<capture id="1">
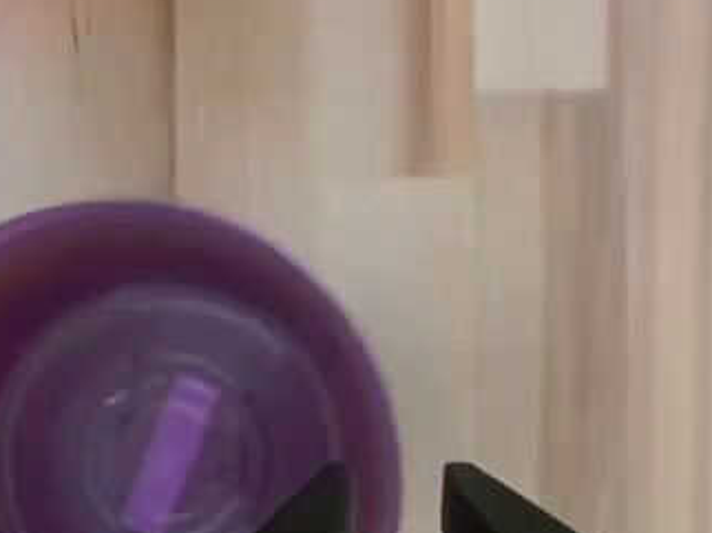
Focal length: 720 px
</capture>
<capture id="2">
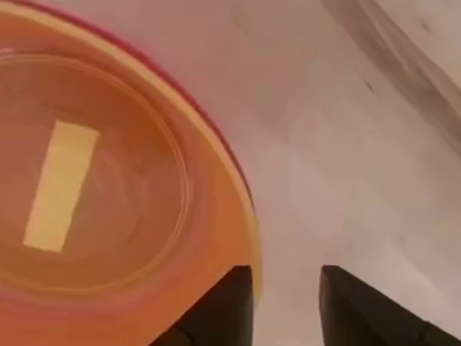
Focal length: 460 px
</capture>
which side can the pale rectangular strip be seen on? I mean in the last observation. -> Left.
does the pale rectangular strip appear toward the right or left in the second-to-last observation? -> Right.
